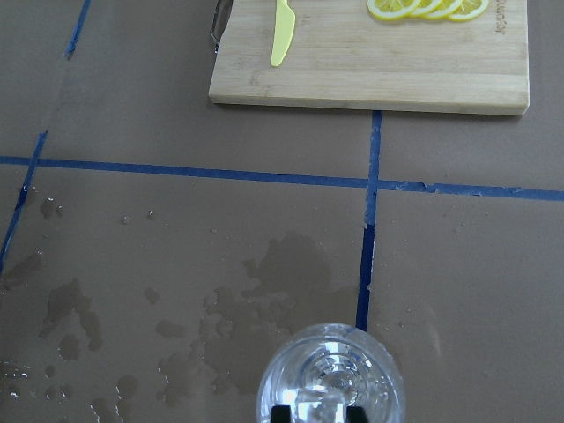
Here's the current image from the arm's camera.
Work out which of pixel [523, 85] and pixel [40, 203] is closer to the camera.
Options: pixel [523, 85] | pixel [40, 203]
pixel [523, 85]
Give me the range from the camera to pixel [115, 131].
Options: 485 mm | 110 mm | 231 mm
485 mm
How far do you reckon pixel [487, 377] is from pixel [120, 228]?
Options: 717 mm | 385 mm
385 mm
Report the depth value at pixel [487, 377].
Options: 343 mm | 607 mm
343 mm
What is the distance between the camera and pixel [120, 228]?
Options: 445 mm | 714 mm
445 mm
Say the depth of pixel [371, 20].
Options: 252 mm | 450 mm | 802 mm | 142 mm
450 mm
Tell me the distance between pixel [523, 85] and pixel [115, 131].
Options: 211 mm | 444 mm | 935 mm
444 mm
